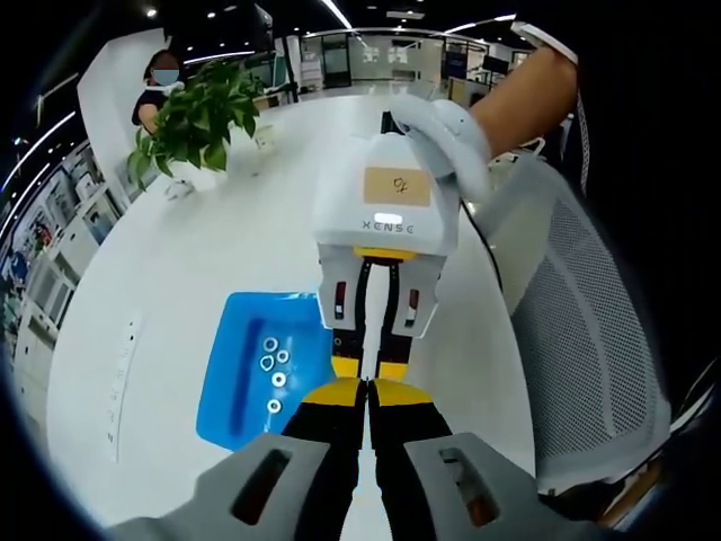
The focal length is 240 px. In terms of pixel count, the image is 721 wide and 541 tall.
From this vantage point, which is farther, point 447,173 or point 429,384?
point 429,384

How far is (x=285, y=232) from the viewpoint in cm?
38.2

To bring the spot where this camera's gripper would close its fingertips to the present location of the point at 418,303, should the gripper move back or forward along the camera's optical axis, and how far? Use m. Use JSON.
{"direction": "forward", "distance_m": 0.044}

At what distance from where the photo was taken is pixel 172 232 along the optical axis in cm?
42.2

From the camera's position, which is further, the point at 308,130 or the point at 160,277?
the point at 308,130

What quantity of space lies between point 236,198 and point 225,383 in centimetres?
42.4

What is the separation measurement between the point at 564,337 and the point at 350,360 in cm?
27.0

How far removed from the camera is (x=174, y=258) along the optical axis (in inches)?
14.37

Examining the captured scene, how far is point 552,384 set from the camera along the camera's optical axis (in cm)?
19.8

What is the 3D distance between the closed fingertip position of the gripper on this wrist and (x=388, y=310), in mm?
63

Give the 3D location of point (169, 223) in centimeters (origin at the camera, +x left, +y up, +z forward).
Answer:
(50.2, 12.2, 45.0)

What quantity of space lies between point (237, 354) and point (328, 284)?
16.6 centimetres

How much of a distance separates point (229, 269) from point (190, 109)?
0.379 m

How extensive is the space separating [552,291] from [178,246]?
0.670 meters

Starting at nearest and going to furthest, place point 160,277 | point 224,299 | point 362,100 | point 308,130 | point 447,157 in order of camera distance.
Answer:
1. point 447,157
2. point 224,299
3. point 160,277
4. point 308,130
5. point 362,100

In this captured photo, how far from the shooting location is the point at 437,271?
15.3 cm

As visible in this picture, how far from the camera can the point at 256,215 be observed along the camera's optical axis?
1.389 ft

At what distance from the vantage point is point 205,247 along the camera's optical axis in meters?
0.377

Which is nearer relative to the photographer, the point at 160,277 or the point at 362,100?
the point at 160,277

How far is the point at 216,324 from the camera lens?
27.5cm

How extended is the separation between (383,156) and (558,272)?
308 millimetres

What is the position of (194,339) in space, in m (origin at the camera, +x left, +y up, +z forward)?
(0.237, -0.095, 0.258)

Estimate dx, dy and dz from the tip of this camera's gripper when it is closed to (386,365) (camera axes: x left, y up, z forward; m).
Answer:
(-0.012, -0.010, 0.048)

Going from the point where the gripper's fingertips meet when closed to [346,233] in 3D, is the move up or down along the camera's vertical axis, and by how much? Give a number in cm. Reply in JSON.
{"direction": "up", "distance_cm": 7.3}

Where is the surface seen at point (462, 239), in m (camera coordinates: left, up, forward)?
(-0.154, 0.050, 0.353)

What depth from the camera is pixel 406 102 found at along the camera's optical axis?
8.3cm

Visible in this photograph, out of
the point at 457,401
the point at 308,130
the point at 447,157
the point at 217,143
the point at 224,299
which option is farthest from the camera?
the point at 308,130
